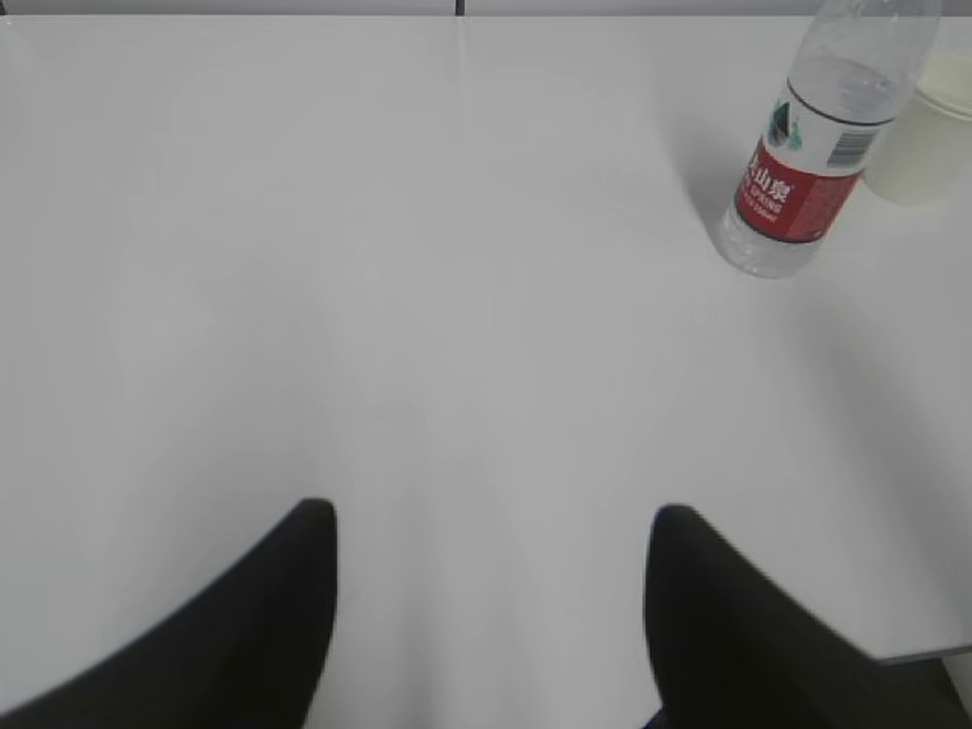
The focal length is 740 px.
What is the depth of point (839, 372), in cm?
44.4
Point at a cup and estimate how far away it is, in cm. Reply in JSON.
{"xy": [930, 135], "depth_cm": 49.1}
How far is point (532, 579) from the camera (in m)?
0.340
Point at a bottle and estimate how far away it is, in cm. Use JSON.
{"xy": [808, 160], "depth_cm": 41.2}
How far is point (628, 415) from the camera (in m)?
0.406
